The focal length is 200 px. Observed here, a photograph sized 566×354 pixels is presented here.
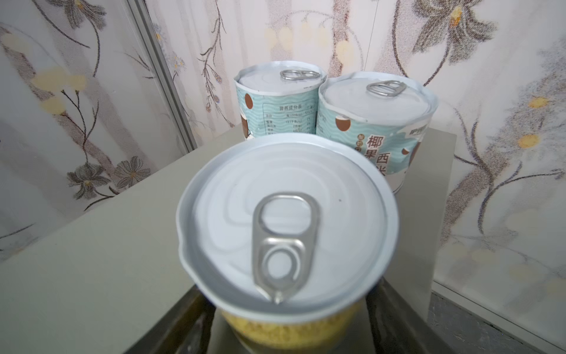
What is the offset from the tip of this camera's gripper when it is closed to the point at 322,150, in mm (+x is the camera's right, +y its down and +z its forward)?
(16, -59, 1)

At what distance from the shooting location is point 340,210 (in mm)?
71

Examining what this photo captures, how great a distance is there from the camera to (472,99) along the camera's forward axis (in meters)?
0.28

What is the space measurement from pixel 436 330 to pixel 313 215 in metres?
0.49

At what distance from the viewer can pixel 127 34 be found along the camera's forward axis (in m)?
0.54

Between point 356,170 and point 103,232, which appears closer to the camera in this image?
point 356,170

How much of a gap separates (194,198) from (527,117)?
0.39 metres

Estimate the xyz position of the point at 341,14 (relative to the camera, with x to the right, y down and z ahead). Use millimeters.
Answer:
(79, -225, 309)

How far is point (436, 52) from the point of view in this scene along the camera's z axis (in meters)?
0.27

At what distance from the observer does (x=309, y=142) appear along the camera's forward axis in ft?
0.33

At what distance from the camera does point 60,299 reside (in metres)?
0.10

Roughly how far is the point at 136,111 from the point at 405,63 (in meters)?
0.72

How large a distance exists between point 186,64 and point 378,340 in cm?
68.2

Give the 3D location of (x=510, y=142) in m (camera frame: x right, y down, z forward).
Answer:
(0.306, -0.035, 0.278)

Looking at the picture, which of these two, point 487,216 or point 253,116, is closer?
point 253,116

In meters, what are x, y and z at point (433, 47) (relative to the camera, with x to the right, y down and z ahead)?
(0.193, -0.156, 0.271)

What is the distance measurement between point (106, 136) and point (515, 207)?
0.93m

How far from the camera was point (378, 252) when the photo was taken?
60 millimetres

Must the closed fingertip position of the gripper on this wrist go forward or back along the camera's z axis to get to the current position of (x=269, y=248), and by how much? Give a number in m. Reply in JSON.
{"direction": "back", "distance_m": 0.032}

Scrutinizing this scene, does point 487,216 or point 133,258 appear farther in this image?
point 487,216

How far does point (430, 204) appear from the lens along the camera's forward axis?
146mm

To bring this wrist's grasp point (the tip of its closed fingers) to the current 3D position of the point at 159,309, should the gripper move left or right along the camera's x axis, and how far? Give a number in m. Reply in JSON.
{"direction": "left", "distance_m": 0.066}

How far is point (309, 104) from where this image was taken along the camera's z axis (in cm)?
15.0

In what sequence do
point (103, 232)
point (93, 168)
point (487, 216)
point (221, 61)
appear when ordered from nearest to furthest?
point (103, 232)
point (487, 216)
point (221, 61)
point (93, 168)

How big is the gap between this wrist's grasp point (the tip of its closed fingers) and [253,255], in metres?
0.04

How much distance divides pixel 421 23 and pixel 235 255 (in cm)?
34.8

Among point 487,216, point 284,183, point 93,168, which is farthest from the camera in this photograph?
point 93,168
